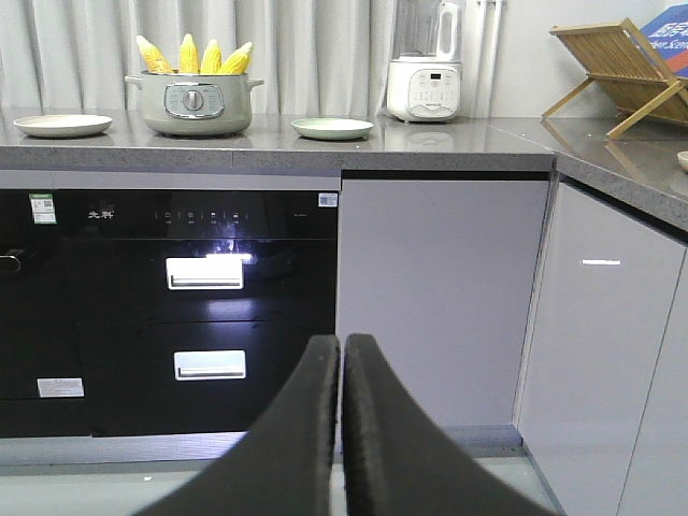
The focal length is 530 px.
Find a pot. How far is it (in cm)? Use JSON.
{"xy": [185, 104], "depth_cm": 112.2}
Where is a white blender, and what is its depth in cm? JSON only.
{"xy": [424, 80], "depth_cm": 146.8}
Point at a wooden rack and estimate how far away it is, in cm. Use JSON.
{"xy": [615, 53], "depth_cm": 136.7}
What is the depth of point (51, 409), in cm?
127.6
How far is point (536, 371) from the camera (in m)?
1.248
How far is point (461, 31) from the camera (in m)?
1.477
